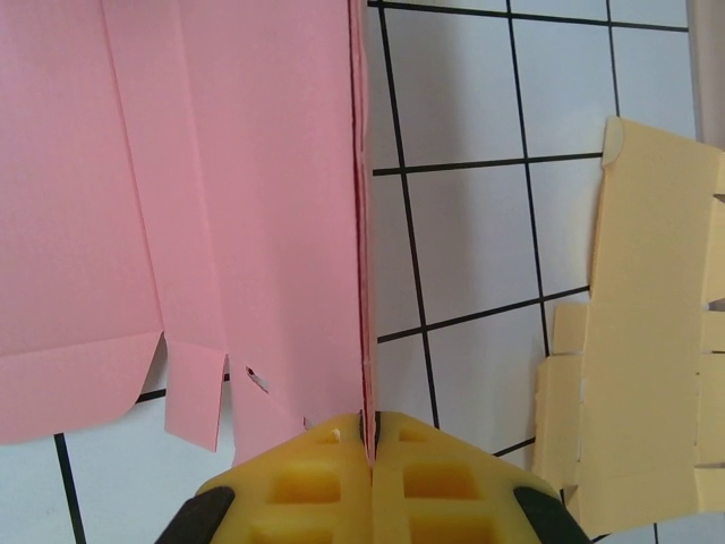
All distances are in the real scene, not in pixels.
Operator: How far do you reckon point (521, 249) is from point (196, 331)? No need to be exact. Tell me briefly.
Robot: As the crow flies, point (521, 249) to point (196, 331) is 0.22 meters.
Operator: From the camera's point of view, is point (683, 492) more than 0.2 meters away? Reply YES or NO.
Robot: YES
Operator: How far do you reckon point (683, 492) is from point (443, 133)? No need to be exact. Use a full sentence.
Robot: The direct distance between point (683, 492) and point (443, 133) works out to 0.37 meters.
